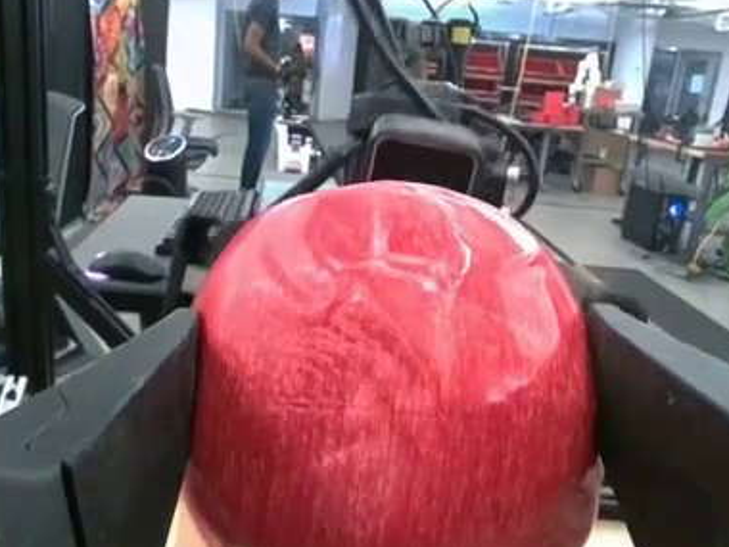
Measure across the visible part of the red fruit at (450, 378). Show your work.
Real size: about 5.9 cm
Endpoints: (200, 378), (589, 378)
Size in pixels = 589 - 200 = 389 px
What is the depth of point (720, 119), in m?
5.02
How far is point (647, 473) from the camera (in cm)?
8.0
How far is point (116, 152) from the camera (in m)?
4.01
